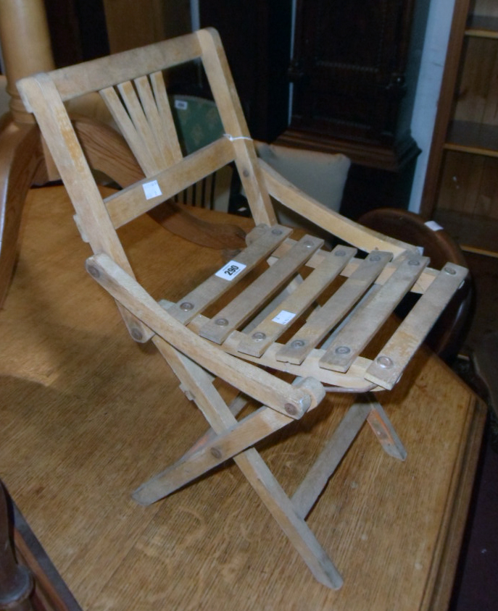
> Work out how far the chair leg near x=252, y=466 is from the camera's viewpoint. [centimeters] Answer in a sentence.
I'd say 95.2 cm.
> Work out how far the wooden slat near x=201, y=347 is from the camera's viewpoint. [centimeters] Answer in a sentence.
I'd say 90.3 cm.
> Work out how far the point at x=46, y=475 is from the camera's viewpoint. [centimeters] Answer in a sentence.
I'd say 107.4 cm.
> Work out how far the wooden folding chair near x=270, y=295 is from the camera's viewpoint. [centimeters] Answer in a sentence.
I'd say 103.2 cm.
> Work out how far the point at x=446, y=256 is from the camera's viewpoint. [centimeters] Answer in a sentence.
I'd say 119.6 cm.
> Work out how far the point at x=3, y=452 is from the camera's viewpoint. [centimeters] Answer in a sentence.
I'd say 109.8 cm.
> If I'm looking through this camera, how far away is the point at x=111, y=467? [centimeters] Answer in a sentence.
It's 108.9 cm away.
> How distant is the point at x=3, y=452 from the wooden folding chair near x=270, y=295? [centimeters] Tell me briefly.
Close to 37.3 cm.
